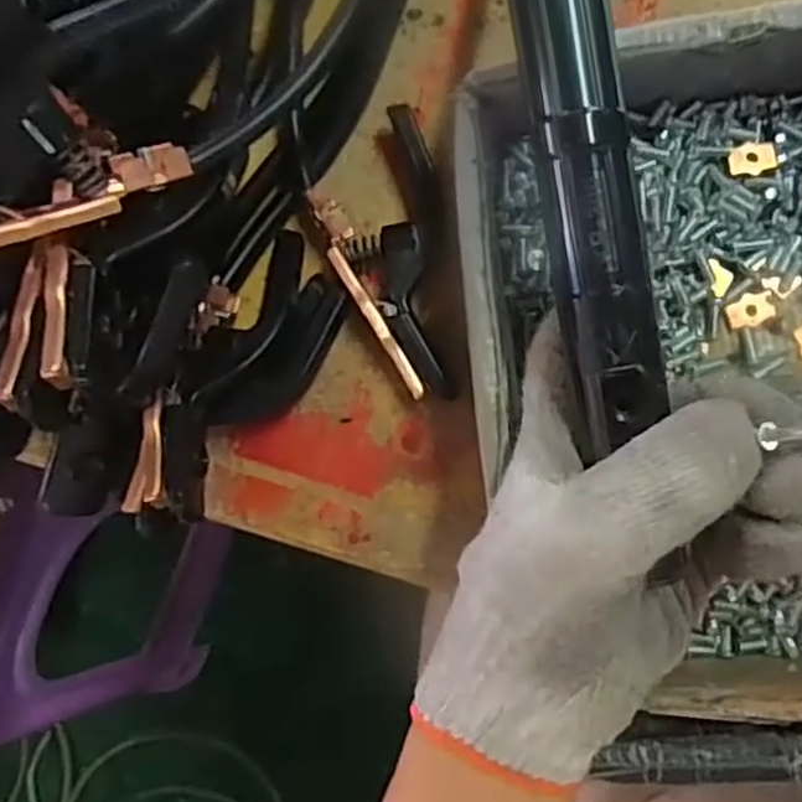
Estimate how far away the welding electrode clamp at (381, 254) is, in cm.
33.6
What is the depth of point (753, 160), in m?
0.324
